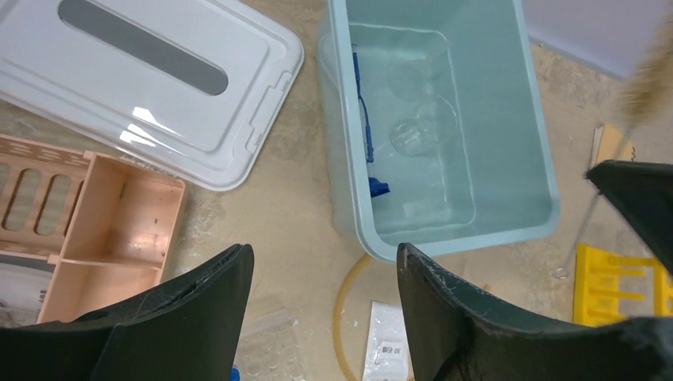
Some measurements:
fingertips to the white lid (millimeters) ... 311
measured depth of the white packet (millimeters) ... 403
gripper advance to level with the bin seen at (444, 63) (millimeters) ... 352
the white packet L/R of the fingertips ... right
